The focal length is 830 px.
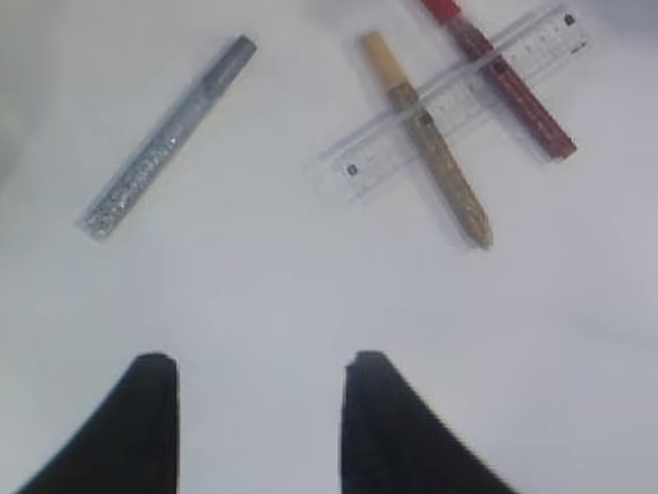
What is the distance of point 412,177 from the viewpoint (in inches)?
17.75

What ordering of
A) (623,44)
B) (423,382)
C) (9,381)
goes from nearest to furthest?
(9,381) → (423,382) → (623,44)

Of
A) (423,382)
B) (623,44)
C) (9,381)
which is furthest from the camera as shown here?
(623,44)

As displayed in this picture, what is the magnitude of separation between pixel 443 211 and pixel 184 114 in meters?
0.147

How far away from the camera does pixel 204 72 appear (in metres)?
0.432

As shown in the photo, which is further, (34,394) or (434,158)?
(434,158)

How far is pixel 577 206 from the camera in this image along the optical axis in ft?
1.542

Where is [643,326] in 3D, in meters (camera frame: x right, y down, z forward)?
(0.166, 0.042, 0.471)

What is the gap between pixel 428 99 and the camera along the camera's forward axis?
0.449m

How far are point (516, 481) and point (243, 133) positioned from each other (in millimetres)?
226

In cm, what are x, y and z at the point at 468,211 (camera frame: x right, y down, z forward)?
(7.3, -1.9, 44.6)

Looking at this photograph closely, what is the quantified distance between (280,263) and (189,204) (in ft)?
0.185

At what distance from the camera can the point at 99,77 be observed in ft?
1.378

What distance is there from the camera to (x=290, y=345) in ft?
1.407

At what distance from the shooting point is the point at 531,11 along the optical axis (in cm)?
47.5

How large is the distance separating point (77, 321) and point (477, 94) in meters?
0.244

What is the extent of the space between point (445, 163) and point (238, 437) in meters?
0.176

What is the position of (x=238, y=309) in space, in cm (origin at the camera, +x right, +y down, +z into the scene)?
(-4.6, 3.2, 42.5)

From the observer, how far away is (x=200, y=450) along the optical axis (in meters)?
0.415

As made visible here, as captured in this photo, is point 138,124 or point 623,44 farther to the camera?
point 623,44

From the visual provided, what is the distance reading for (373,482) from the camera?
0.100 metres

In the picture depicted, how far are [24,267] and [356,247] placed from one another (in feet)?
0.557

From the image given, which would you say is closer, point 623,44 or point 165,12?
point 165,12
